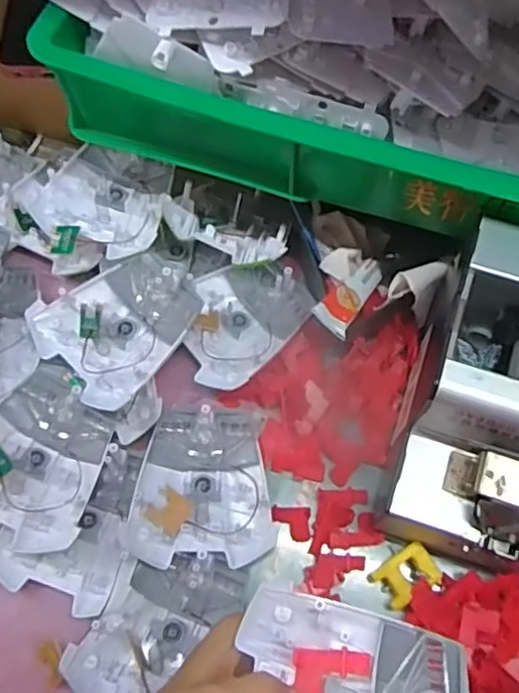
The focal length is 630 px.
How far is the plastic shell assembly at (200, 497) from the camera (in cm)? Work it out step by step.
Endpoints: (167, 409), (166, 569)
Real span: about 11.4 cm
Span in the image = sqrt((167 - 166)^2 + (569 - 409)^2) = 160 px
Depth = focal length * real span / span in the image = 630 * 11.4 / 160 = 44.9 cm
